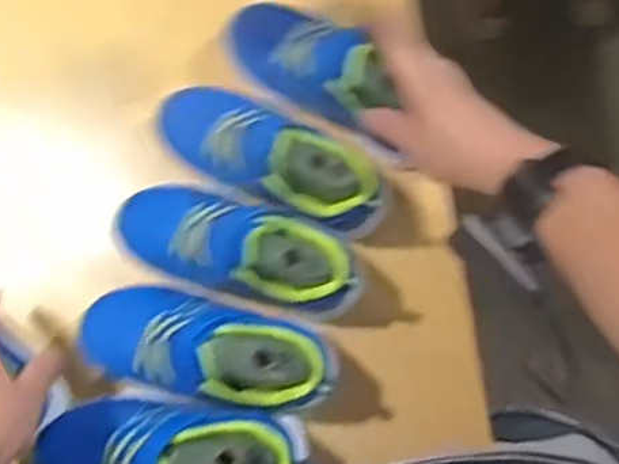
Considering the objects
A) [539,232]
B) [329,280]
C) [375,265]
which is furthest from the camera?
[375,265]

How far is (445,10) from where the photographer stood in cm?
142.8

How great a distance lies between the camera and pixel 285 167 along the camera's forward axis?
21.74 inches

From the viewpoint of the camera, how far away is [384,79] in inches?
21.67

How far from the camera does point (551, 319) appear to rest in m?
0.48

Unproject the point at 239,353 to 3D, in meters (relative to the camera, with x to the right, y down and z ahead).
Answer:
(-0.047, 0.081, 0.522)

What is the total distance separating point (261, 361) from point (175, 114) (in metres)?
0.21

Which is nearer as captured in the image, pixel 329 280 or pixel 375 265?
pixel 329 280

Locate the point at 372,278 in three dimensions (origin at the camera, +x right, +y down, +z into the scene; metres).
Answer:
(0.049, 0.036, 0.604)

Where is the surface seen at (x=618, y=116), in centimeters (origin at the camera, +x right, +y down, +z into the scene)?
(55.4, -20.8, 138.4)

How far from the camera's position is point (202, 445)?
20.61 inches

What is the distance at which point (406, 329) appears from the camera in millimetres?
599

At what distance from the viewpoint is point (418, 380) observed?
0.59 metres

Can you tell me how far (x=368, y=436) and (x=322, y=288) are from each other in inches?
5.07

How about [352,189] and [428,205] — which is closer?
[352,189]

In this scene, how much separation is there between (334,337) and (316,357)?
6.7cm

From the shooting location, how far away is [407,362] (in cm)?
59.4

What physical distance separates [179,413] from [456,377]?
0.21 meters

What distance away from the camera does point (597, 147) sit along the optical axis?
4.742ft

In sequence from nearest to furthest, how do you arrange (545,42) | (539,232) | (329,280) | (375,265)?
(539,232) → (329,280) → (375,265) → (545,42)

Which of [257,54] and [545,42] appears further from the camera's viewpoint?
[545,42]

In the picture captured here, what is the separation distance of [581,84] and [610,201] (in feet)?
3.52

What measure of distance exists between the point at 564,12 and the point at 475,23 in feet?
0.50
